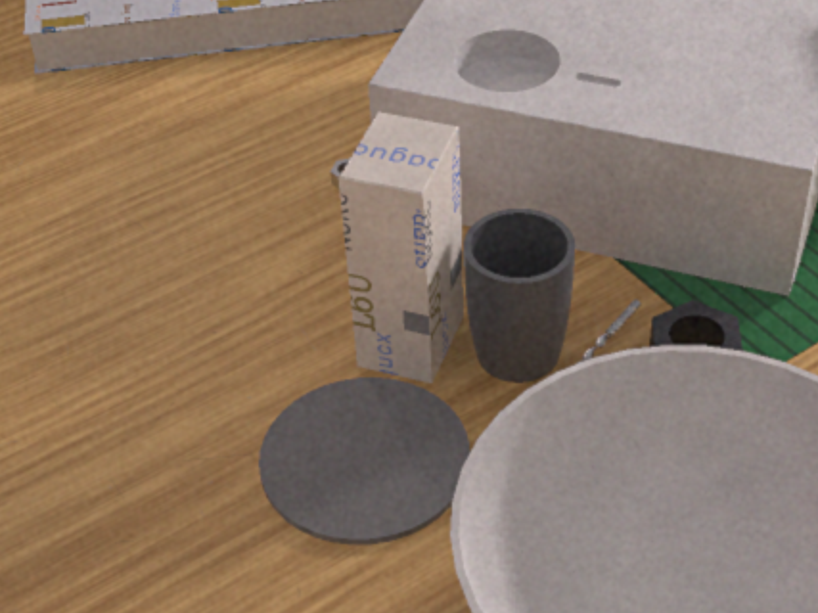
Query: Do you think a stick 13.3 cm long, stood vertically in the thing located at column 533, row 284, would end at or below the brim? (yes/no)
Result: no
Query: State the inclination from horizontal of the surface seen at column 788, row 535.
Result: 40°
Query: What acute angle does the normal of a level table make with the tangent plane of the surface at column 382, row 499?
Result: 90°
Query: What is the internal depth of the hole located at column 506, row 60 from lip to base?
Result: 1.6 cm
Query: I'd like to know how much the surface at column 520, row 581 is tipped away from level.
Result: 49°
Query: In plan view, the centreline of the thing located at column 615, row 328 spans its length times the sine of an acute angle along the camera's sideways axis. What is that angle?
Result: 40°
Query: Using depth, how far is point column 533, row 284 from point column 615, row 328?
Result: 8.1 cm
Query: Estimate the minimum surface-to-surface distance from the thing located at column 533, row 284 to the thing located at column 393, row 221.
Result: 0.7 cm
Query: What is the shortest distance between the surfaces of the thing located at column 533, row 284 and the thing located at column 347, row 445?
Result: 2.7 cm
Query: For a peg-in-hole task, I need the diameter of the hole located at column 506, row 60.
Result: 5.2 cm
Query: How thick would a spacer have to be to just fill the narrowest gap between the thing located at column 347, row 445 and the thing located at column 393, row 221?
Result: 0.5 cm
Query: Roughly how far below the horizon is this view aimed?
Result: 44°
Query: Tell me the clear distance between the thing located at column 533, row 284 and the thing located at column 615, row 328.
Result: 0.7 cm
